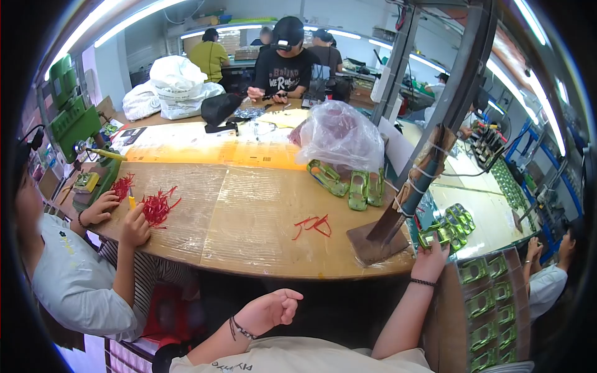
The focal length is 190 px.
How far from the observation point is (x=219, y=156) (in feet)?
1.892

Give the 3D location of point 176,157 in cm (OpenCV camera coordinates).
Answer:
(-45.7, -12.8, 55.3)

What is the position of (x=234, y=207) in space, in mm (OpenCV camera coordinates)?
(-181, 37, 461)

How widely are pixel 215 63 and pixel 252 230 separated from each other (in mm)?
2018

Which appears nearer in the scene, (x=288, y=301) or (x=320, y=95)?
(x=288, y=301)

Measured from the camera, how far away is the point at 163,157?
0.544 meters

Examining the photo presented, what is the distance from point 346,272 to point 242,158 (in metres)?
0.450

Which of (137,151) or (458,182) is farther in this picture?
(458,182)

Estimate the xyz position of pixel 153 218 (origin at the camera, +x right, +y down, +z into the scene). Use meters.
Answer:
(-0.414, 0.068, 0.394)

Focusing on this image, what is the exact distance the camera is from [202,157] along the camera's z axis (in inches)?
22.25

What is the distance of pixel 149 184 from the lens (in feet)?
1.508

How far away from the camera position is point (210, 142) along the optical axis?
2.034 feet

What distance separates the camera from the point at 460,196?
2.034 feet

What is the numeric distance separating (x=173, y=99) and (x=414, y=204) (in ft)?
3.039

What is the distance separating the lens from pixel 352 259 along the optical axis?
0.405 metres

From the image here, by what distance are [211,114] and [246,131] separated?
175mm

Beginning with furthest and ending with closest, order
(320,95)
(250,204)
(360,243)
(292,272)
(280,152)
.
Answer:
(320,95), (280,152), (250,204), (360,243), (292,272)

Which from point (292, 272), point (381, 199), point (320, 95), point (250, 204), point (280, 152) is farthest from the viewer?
point (320, 95)

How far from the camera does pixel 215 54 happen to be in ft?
4.750

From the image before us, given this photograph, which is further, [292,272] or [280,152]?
[280,152]

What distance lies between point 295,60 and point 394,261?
1.130m

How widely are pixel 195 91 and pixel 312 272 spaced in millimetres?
823

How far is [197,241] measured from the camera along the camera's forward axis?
387 mm
